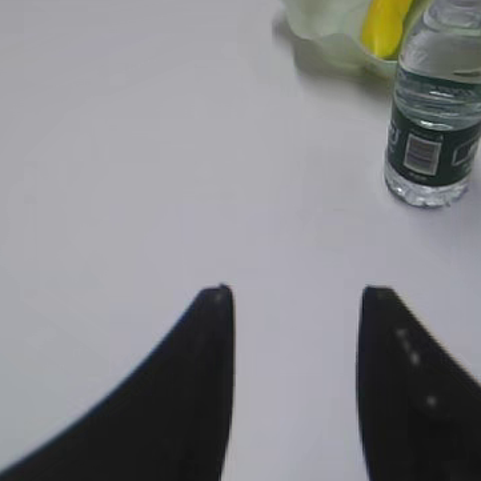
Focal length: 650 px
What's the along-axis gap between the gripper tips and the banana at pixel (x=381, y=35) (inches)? approximately 16.9 in
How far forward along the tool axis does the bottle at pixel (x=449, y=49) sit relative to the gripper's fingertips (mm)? approximately 258 mm
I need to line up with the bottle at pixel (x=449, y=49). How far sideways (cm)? 8.8 cm to the right
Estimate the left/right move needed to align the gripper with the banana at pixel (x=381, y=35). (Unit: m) 0.076 m to the right
